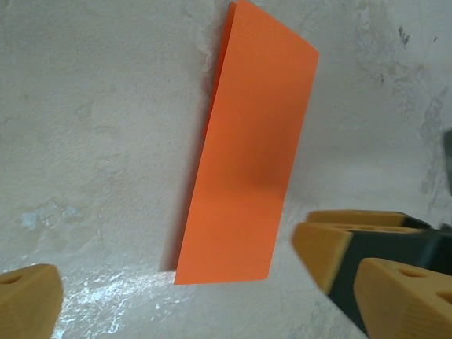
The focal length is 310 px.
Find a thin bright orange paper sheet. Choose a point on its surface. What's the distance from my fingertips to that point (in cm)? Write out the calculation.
Where the fingertips would meet: pixel (205, 274), depth ≈ 9.4 cm
Thin bright orange paper sheet: pixel (267, 65), depth ≈ 23.2 cm
Forward = object depth - fingertip depth = 23.2 - 9.4 = 13.8 cm
Right of the fingertips ≈ 4.8 cm
Down from the fingertips ≈ -10.8 cm
Total distance = sqrt(forward^2 + right^2 + down^2) = sqrt(13.8^2 + 4.8^2 + (-10.8)^2) = 18.2 cm
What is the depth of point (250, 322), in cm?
25.7
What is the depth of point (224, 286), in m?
0.236
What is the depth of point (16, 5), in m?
0.143
